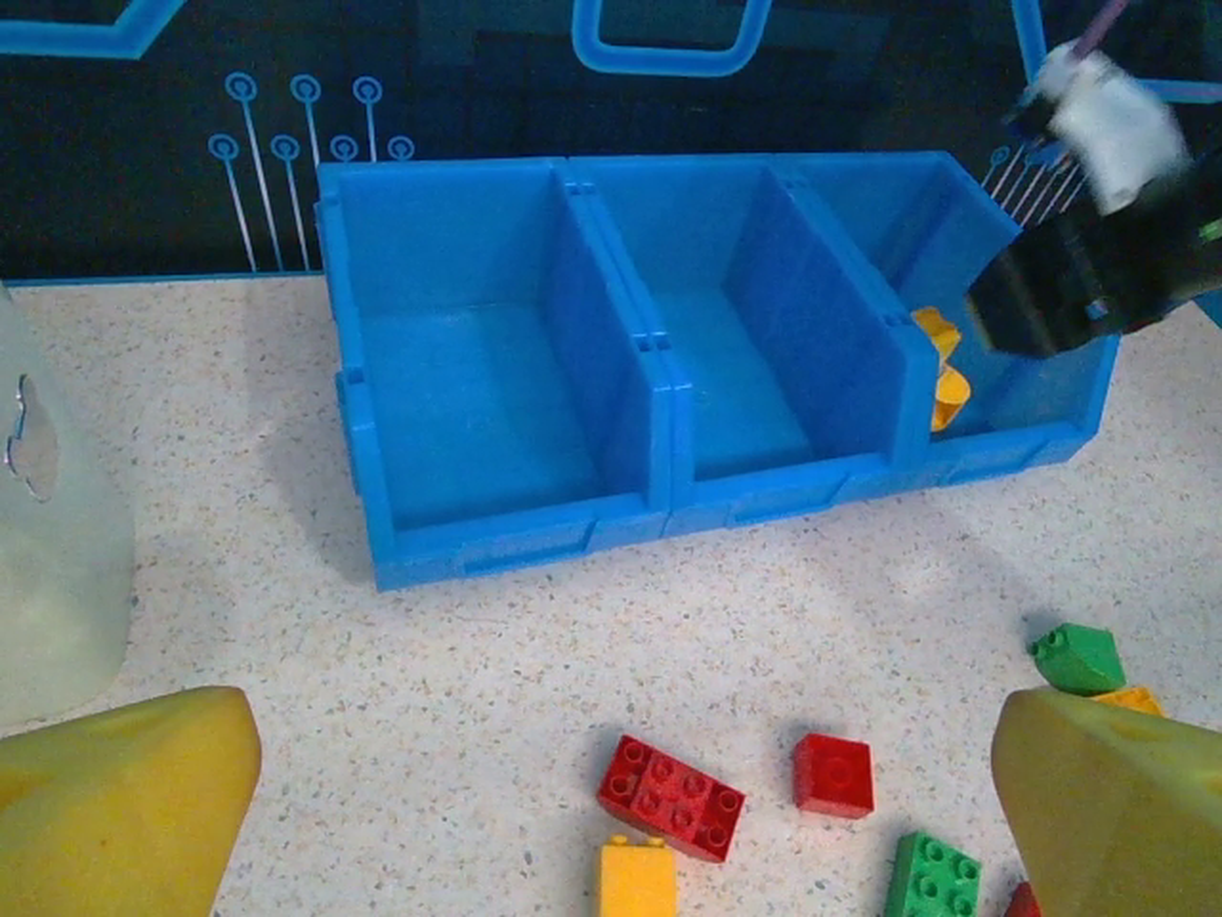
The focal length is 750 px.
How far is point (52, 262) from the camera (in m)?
0.503
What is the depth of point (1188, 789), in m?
0.065
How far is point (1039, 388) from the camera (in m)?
0.493
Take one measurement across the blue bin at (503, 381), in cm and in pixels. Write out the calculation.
Actual span ~ 15.0 cm
Opposite edges: (336, 380), (641, 331)
Span in the image = sqrt((641 - 336)**2 + (380 - 331)**2) = 309 px
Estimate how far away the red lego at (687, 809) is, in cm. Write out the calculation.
Actual span ~ 6.2 cm
Opposite edges: (610, 770), (732, 833)
Span in the image = sqrt((732 - 610)**2 + (833 - 770)**2) = 137 px
Distance from the camera = focal length * actual span / span in the image = 750 * 6.2 / 137 = 33.9 cm
